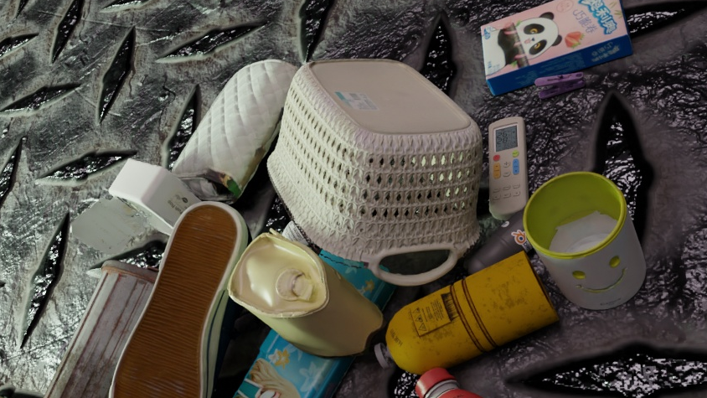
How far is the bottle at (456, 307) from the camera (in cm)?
71.0
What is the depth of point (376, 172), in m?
0.70
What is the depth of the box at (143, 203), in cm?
101.2
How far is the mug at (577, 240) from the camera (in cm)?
66.6
